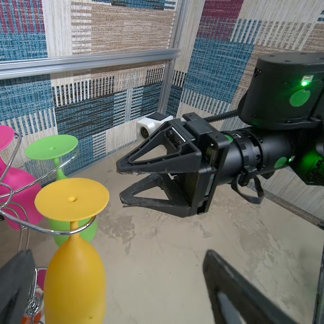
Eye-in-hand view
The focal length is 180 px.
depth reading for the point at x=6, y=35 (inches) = 12.8
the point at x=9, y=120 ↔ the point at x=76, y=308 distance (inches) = 18.5
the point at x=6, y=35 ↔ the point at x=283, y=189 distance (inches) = 39.0
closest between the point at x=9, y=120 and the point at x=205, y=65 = point at x=9, y=120
